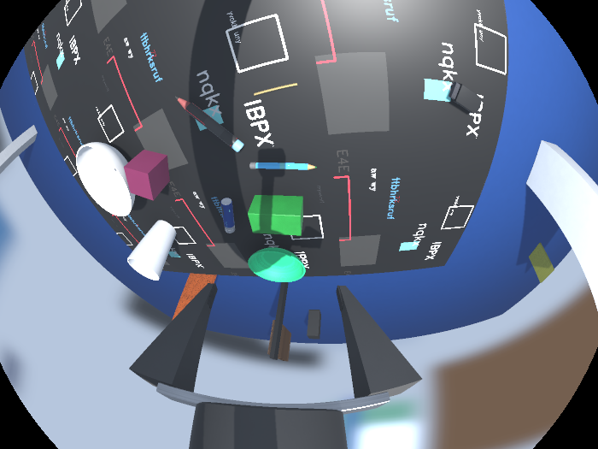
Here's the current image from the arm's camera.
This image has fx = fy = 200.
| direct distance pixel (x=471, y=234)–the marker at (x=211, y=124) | 1772 millimetres. |
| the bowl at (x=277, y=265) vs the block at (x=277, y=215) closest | The block. |
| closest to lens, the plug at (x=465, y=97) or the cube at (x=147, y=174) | The plug. |
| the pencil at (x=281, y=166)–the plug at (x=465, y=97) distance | 243 millimetres. |
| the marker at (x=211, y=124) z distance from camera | 203 millimetres. |
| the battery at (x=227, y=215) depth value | 303 millimetres. |
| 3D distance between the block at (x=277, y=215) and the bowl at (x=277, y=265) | 187 millimetres. |
